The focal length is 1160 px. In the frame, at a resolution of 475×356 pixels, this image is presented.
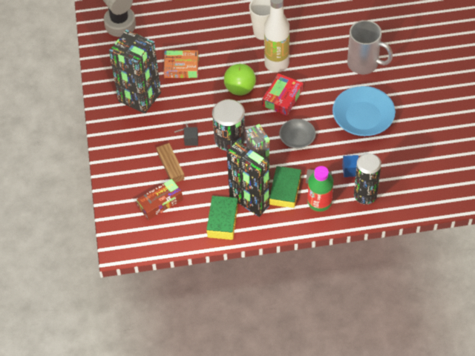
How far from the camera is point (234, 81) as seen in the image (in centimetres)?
275.8

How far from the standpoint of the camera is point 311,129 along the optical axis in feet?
8.962

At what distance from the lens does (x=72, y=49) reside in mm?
3745

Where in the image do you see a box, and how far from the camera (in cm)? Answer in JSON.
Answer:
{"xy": [282, 94], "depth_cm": 277.2}

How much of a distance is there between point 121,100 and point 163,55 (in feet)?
0.582

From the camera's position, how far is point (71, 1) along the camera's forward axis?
386.1 centimetres

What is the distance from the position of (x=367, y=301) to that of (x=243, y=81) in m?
0.806

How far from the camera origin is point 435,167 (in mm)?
2677

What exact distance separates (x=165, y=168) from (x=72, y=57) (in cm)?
115.7

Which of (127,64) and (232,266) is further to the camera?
(232,266)

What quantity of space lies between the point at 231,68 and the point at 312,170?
0.329 metres

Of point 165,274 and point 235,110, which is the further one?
point 165,274

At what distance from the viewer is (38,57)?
3730mm

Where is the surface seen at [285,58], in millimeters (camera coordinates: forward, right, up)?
(2814, 116, 291)

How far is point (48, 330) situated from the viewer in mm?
3189

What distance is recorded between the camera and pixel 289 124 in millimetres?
2742

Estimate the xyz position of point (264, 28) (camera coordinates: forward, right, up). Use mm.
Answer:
(2747, 64, 355)
